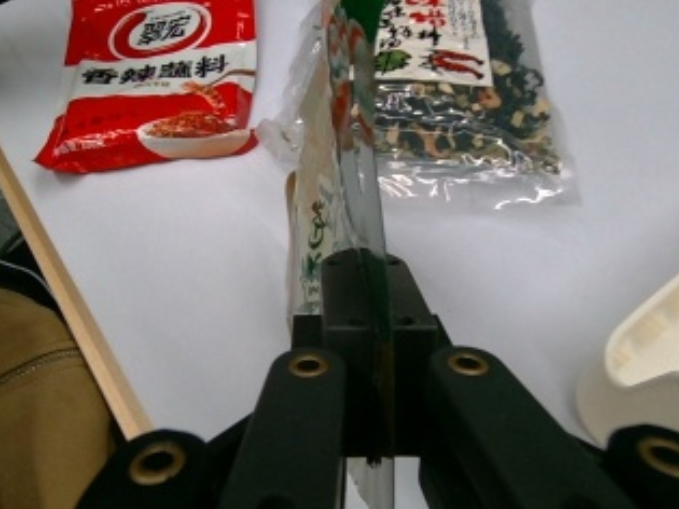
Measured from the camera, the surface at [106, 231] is 285 mm away.
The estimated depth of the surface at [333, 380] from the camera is 67 mm.
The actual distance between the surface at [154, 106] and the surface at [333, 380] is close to 308 mm.
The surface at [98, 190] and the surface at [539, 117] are 288 mm apart.
